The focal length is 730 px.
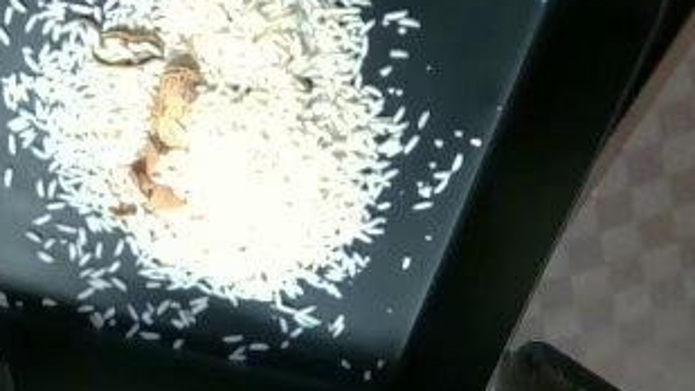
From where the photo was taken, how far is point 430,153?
0.777ft

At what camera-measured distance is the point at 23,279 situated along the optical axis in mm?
231

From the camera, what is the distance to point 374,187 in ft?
0.78

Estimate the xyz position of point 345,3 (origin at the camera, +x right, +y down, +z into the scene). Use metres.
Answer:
(-0.001, -0.057, 0.213)

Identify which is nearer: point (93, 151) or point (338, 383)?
point (93, 151)

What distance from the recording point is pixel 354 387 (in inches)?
10.51

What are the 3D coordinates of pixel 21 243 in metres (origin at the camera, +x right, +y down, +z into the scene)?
(-0.105, 0.016, 0.226)

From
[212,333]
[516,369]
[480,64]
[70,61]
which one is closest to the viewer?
[516,369]

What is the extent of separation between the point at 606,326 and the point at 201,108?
0.16 metres

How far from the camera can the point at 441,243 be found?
0.822 feet

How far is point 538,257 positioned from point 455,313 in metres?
0.04

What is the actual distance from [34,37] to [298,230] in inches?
3.96

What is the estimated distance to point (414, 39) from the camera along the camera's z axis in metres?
0.22

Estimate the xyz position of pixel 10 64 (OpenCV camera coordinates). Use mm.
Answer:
(-100, -38, 203)

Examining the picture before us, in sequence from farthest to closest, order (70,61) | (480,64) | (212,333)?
(212,333) → (480,64) → (70,61)

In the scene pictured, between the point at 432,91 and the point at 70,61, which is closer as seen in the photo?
the point at 70,61

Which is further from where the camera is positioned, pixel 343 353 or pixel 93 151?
pixel 343 353

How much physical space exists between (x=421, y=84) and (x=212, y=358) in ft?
0.38

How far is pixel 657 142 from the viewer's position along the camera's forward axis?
0.815 feet

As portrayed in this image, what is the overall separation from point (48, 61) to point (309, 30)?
0.08 meters

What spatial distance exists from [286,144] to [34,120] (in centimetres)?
7.7

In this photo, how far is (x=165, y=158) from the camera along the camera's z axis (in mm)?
218

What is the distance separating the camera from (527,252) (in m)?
0.22
